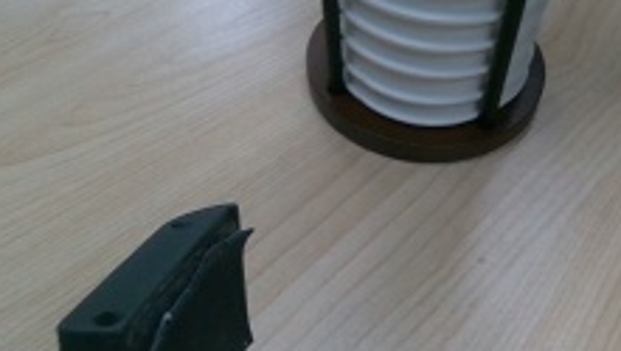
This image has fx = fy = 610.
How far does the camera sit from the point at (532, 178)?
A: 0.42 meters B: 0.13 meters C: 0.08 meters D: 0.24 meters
D: 0.24 meters
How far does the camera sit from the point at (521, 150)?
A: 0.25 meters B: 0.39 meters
A: 0.25 meters
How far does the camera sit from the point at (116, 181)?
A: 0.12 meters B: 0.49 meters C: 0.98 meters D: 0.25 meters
D: 0.25 meters
